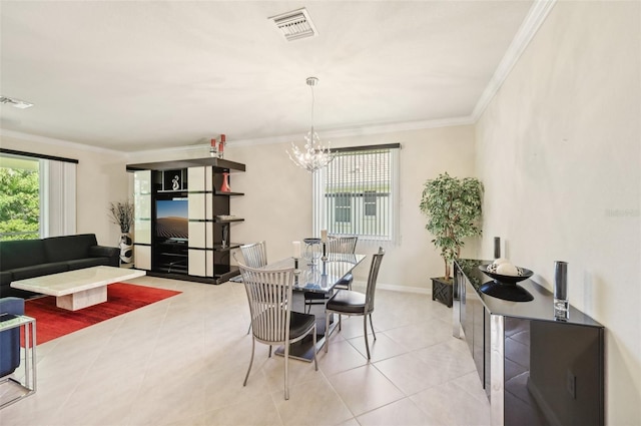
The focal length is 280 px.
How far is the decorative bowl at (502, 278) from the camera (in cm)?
195.7
